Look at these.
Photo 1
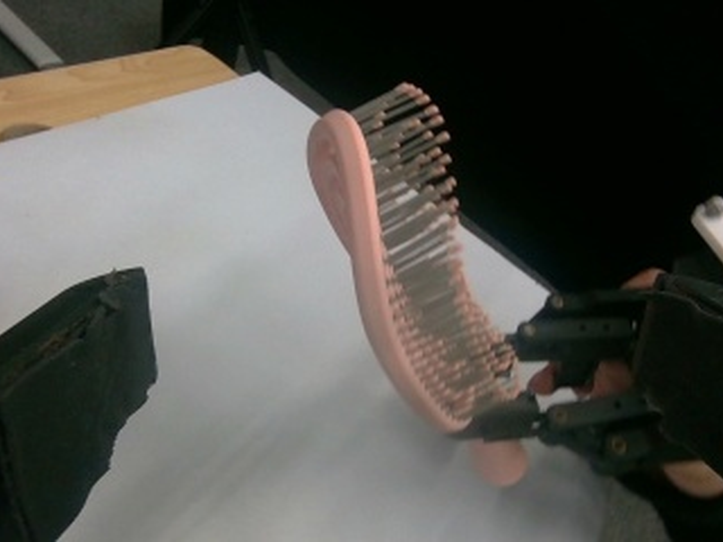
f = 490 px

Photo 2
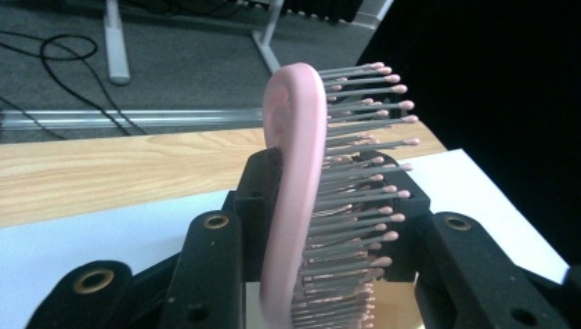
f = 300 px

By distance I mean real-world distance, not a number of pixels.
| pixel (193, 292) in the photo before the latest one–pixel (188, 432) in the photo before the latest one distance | 4 in. |
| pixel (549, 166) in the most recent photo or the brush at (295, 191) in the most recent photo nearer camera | The brush at (295, 191) in the most recent photo. |
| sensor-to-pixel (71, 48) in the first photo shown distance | 56 in. |
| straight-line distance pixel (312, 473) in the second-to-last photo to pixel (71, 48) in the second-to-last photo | 64 in. |
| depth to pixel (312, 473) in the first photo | 11 in. |
